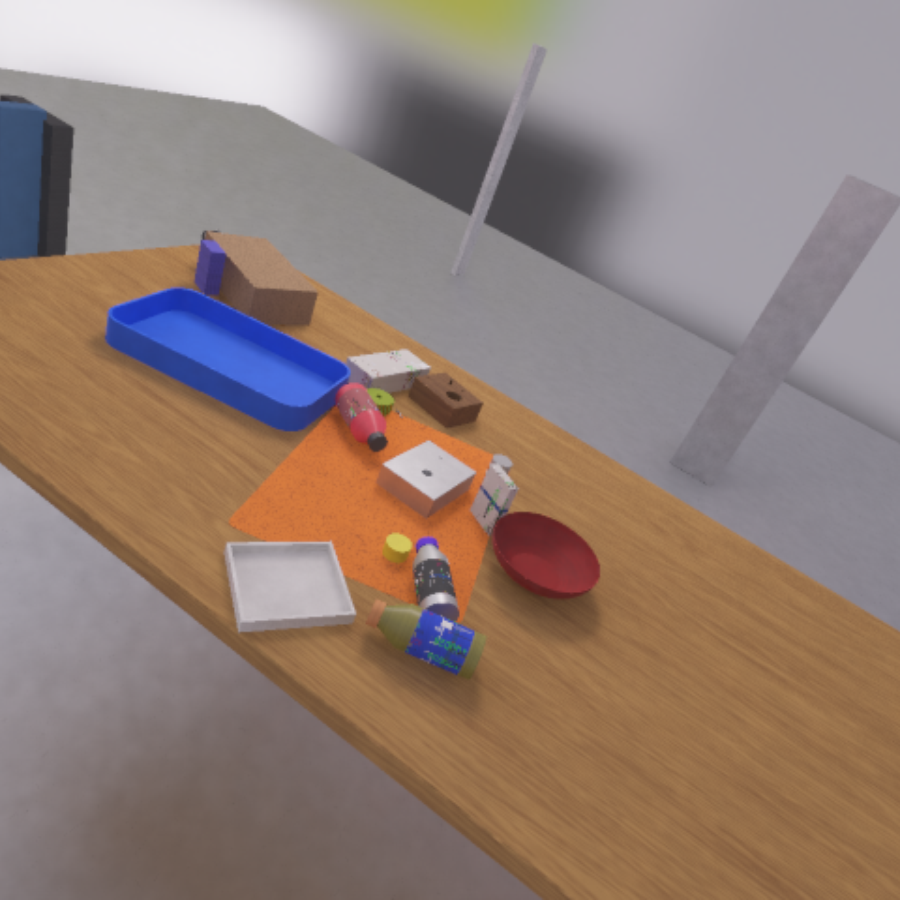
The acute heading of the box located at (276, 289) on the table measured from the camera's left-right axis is 54 deg.
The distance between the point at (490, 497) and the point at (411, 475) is 122 mm.
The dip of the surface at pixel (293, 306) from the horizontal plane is 90 deg.
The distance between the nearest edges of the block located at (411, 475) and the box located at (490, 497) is 30 mm.
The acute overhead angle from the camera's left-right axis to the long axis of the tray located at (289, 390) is 19 deg.
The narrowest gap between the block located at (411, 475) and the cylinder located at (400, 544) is 84 mm.
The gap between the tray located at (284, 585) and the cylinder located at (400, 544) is 73 mm.
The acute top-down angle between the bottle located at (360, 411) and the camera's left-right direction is 64 deg.
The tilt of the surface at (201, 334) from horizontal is 0 deg.
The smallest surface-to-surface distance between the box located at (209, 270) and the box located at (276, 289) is 13 mm.
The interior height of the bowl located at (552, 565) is 45 mm.
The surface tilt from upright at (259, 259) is 90 deg.
